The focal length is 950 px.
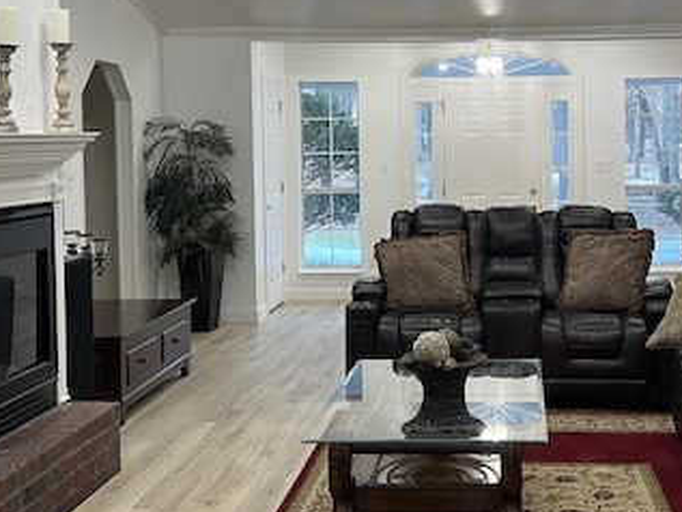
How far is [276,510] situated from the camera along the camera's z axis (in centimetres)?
377

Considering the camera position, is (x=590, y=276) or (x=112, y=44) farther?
(x=112, y=44)

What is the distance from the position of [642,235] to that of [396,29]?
292 cm

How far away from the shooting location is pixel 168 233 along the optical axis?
7373mm

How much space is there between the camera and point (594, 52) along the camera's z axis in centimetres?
871

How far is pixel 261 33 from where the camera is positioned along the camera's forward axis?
7.56 metres

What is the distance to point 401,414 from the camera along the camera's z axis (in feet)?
11.4

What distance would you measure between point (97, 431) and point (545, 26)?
4717mm

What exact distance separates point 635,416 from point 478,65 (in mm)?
4302

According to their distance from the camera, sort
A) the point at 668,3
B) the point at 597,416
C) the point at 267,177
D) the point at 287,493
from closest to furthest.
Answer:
1. the point at 287,493
2. the point at 597,416
3. the point at 668,3
4. the point at 267,177

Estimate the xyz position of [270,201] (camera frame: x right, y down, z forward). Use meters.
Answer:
(-0.60, -0.48, 8.31)

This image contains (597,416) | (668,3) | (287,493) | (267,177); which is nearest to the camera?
(287,493)

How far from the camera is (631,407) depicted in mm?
4950

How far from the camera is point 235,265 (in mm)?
7832

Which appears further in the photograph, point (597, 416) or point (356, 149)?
point (356, 149)

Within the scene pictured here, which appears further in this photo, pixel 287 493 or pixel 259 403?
pixel 259 403

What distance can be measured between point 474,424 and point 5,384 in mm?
1843

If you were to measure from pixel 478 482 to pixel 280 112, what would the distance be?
6.16 m

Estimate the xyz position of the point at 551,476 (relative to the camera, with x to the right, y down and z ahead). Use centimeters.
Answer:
(89, 92, 397)

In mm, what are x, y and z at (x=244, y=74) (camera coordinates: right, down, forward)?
(-758, -1446, 7599)

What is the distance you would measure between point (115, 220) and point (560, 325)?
4206mm

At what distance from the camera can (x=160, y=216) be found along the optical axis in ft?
24.0

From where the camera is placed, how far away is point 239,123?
766 centimetres
